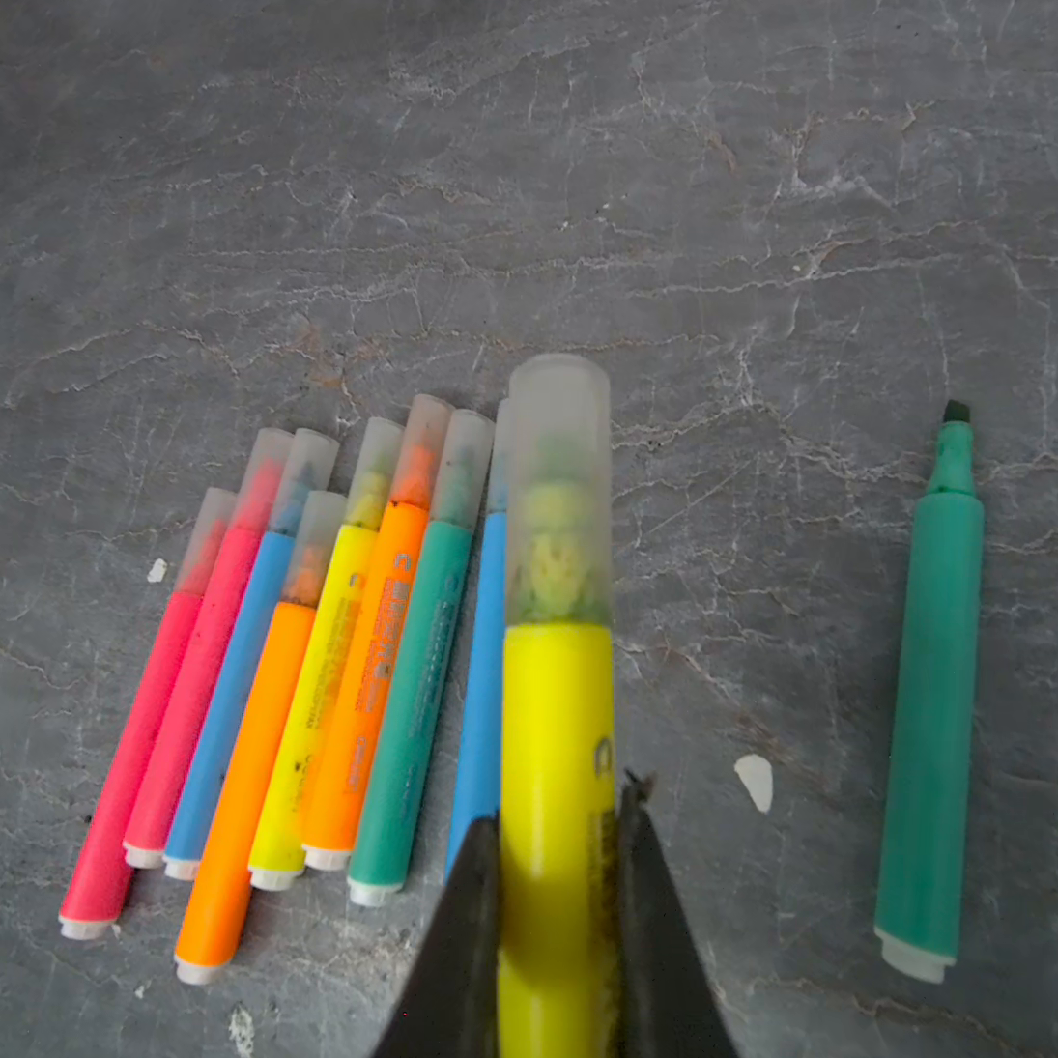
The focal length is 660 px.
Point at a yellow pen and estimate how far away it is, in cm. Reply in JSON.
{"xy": [561, 984], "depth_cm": 7.6}
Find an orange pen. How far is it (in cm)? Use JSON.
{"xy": [335, 786], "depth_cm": 18.2}
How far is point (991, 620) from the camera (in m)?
0.16
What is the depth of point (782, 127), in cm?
22.4
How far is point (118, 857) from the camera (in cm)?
20.0
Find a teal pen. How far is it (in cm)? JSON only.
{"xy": [400, 766], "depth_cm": 18.1}
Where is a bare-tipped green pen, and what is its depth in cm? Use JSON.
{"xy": [929, 779], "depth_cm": 14.2}
